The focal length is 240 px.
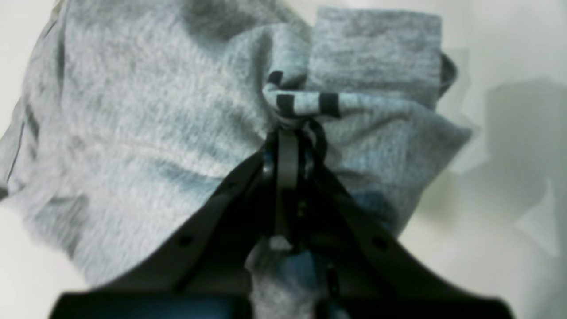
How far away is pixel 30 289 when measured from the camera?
18.5cm

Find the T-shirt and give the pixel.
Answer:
[146, 132]

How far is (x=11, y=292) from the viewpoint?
0.198 meters

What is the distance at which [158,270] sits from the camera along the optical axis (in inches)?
2.13

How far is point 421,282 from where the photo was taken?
5.3 centimetres

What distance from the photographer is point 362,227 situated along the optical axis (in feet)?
0.224

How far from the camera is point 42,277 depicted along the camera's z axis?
0.584ft
